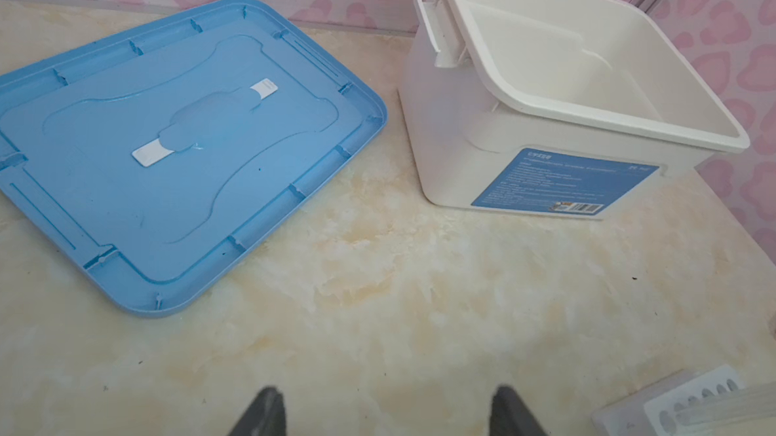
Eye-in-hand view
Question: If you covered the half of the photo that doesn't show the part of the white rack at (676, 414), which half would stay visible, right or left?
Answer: right

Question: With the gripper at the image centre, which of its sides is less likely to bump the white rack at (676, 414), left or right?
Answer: left

